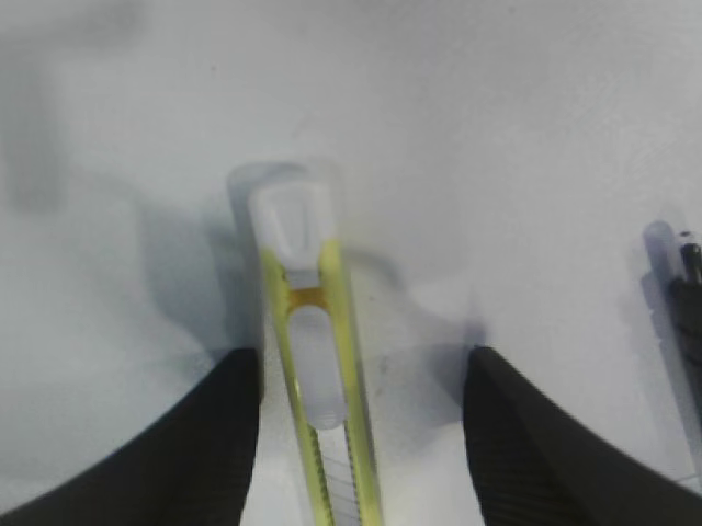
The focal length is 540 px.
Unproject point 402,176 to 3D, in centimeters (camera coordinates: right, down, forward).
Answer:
(1.0, -1.3, 10.7)

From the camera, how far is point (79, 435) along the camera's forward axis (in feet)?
0.403

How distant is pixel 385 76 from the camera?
0.101 m

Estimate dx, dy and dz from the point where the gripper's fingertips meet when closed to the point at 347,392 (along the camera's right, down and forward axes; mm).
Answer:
(-4, -3, -3)

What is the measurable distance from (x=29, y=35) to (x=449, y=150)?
80mm

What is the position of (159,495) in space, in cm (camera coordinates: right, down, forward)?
(-2.4, 3.1, 6.7)

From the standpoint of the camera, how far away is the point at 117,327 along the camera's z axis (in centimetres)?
11.5

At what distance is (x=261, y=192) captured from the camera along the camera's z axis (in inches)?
4.06

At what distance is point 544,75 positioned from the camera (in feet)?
0.334

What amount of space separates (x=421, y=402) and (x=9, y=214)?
0.309ft

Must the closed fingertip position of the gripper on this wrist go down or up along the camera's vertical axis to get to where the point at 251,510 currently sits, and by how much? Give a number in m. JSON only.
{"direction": "down", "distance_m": 0.028}

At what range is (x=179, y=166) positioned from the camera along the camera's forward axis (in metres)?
0.105

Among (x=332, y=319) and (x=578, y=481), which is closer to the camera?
(x=578, y=481)

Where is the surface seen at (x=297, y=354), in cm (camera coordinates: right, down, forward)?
(-1.1, 2.3, 11.2)

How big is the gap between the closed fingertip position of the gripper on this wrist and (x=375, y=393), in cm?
0.4

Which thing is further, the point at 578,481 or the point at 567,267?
the point at 567,267

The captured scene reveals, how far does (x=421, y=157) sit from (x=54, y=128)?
0.070 meters

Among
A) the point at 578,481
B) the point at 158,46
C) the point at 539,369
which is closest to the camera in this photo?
the point at 578,481

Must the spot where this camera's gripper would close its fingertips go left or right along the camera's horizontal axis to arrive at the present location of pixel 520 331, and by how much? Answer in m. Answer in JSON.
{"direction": "right", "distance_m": 0.034}

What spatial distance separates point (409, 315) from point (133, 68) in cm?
7.3

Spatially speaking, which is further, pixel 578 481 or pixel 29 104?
pixel 29 104

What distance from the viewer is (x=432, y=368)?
0.120 m

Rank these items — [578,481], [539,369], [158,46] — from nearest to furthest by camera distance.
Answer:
1. [578,481]
2. [158,46]
3. [539,369]

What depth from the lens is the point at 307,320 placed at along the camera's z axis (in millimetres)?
108

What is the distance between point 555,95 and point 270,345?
7.7cm

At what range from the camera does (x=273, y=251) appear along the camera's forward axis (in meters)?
0.107

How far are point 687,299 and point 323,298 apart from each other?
7.5cm
